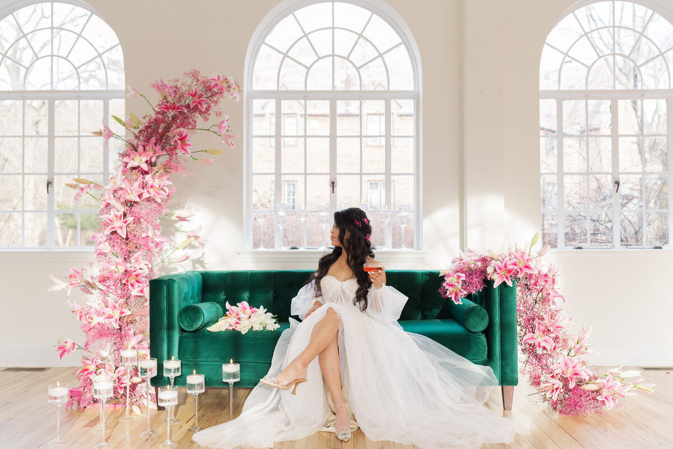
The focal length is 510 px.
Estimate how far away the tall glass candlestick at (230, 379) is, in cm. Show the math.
Opposite edges: (231, 358), (231, 420)
Physical size ≈ 32.2 cm
Size in pixels = 420 − 358 = 62 px
Depth = focal length × physical size ÷ size in pixels = 510 × 32.2 ÷ 62 = 264.9 cm
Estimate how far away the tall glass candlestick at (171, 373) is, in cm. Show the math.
Opposite edges: (172, 356), (172, 423)
Physical size ≈ 35.7 cm
Size in pixels = 423 − 356 = 67 px
Depth = focal length × physical size ÷ size in pixels = 510 × 35.7 ÷ 67 = 271.7 cm
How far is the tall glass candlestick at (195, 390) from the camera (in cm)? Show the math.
Opposite edges: (195, 370), (195, 432)
Physical size ≈ 30.9 cm
Size in pixels = 432 − 370 = 62 px
Depth = focal length × physical size ÷ size in pixels = 510 × 30.9 ÷ 62 = 254.2 cm
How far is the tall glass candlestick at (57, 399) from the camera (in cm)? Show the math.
Opposite edges: (58, 382), (58, 446)
Physical size ≈ 29.8 cm
Size in pixels = 446 − 382 = 64 px
Depth = focal length × physical size ÷ size in pixels = 510 × 29.8 ÷ 64 = 237.5 cm
